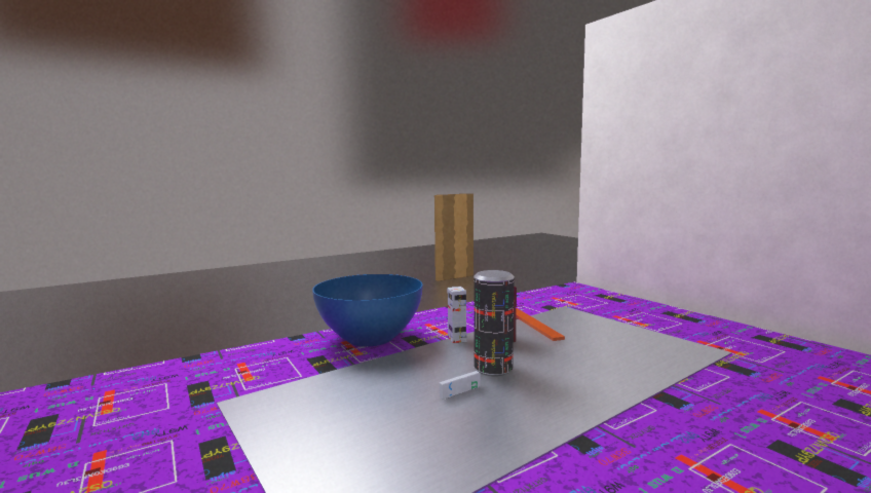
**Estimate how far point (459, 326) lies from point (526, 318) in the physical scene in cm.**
16.1 centimetres.

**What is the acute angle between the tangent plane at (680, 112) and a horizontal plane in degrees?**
90 degrees.

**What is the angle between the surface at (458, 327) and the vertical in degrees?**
0 degrees.

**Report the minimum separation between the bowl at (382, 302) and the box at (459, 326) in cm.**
4.0 centimetres.

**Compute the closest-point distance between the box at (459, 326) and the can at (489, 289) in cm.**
8.1 centimetres.

